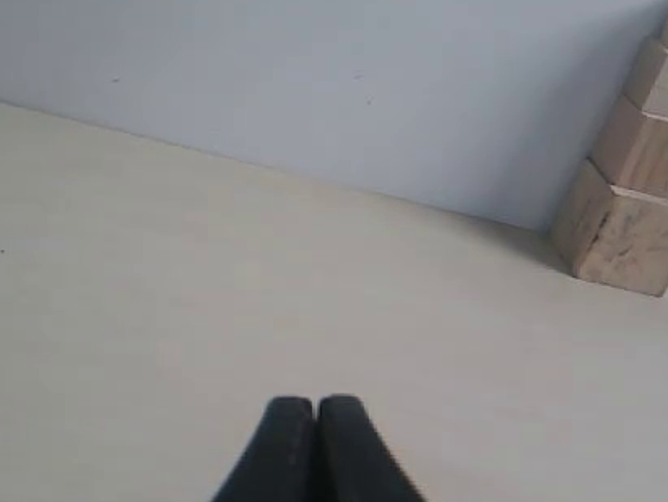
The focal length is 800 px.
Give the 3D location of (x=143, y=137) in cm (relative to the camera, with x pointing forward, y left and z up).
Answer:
(67.5, 16.2, 9.7)

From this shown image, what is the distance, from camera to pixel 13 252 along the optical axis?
18.85 inches

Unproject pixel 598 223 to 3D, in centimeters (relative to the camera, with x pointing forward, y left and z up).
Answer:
(65.7, -21.4, 2.3)

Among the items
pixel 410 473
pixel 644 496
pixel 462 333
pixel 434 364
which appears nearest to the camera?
pixel 410 473

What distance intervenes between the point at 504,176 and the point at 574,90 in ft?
0.302

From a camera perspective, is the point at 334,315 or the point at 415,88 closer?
the point at 334,315

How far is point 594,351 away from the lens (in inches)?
22.80

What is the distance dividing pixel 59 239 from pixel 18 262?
0.122 ft

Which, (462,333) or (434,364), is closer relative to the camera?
(434,364)

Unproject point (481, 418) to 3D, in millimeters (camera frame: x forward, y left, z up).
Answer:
(471, -85, -97)

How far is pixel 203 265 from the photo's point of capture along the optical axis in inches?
20.73

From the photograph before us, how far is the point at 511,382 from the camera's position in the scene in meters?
0.513

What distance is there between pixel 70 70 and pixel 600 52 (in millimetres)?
432

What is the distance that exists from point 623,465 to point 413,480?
0.462ft

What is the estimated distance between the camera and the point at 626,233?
0.656m

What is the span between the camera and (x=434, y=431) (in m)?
0.447

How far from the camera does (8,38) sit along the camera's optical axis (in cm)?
63.2

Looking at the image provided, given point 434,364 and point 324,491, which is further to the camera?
point 434,364

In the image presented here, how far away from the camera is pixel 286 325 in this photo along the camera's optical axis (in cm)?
49.4

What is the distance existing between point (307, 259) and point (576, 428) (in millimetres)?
209

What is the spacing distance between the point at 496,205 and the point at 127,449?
44.5 cm

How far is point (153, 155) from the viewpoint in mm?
649

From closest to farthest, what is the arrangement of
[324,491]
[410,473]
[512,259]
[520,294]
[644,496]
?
[324,491] < [410,473] < [644,496] < [520,294] < [512,259]
